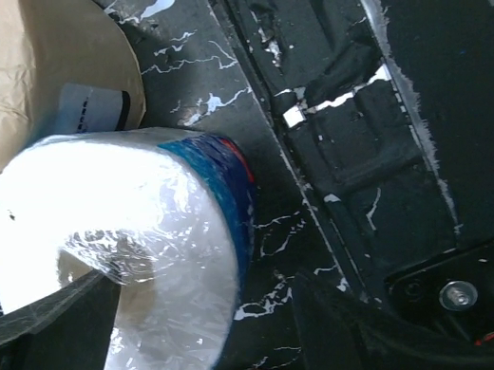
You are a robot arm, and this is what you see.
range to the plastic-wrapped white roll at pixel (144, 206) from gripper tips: 42 millimeters.
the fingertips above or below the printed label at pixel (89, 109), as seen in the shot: Below.
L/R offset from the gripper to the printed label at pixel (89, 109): 51 millimeters to the left.
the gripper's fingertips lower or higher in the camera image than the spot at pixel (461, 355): Higher.
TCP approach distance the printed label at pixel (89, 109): 64 millimeters.
